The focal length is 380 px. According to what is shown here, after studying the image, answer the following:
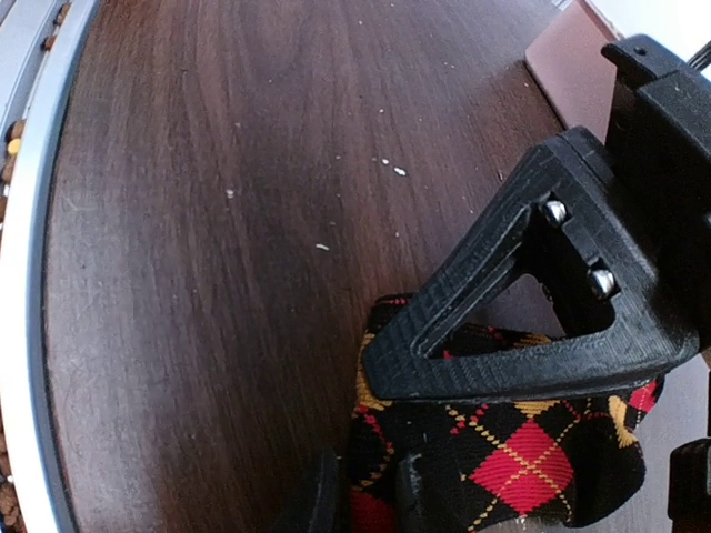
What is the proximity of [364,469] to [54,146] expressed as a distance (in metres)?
0.133

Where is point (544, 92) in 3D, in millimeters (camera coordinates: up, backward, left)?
(143, -267, -154)

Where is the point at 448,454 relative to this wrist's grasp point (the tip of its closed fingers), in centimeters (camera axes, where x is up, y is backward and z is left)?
(-0.5, -1.3, -2.5)

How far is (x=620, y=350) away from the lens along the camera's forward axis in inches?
2.53

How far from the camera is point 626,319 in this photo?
0.215 ft

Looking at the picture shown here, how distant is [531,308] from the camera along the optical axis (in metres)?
0.161

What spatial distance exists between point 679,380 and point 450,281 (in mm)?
322

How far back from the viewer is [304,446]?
0.095 m

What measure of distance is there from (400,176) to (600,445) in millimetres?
152

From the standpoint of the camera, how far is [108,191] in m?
0.092

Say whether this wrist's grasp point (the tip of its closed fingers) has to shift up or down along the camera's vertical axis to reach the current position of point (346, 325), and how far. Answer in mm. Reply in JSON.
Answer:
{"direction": "up", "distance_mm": 36}

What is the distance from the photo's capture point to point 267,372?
9.8 cm

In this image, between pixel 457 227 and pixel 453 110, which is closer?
pixel 457 227

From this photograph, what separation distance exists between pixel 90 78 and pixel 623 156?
0.543ft

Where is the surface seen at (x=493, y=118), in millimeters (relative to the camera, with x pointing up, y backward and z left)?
(88, -207, -80)

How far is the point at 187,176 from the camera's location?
10.6cm

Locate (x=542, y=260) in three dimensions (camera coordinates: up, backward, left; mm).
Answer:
(1, -103, -54)

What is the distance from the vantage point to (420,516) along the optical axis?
60 mm

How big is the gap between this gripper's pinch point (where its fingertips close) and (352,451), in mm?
6

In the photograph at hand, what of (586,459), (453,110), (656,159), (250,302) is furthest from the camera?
(453,110)

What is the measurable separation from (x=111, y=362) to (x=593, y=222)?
0.122 metres

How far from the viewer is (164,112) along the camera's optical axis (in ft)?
0.356

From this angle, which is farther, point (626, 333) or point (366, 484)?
point (366, 484)

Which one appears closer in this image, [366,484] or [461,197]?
[366,484]

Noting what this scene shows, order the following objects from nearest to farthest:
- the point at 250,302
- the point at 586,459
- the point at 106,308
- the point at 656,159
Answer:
the point at 656,159 < the point at 106,308 < the point at 250,302 < the point at 586,459

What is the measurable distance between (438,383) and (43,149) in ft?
0.436

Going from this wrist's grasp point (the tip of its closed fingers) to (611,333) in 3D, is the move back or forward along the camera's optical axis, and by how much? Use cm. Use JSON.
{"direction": "back", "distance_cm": 2.5}
